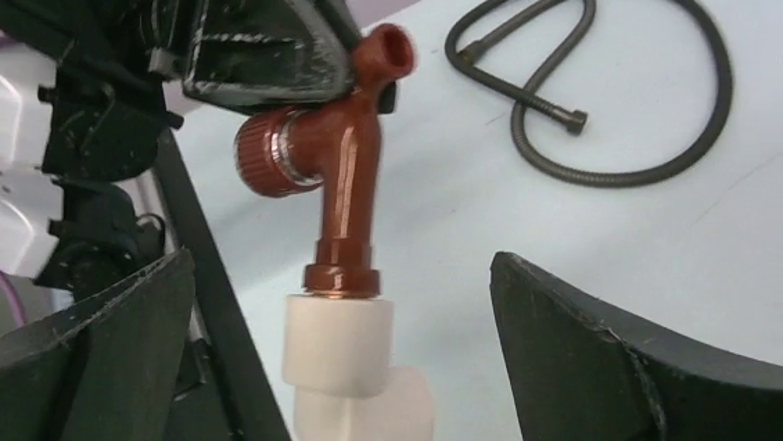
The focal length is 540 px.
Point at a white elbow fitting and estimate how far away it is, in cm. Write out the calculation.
Position in the image: (362, 411)
Edge pixels: (288, 382), (426, 382)
Apparent size = 426 - 288 = 138 px
Real size ~ 4.8 cm
Depth = focal length * real size / apparent size = 540 * 4.8 / 138 = 18.8 cm
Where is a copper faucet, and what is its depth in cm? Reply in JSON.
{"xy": [291, 151], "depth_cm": 20.6}
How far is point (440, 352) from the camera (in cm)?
42.2
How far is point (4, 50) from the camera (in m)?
0.306
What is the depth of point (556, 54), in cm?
58.6
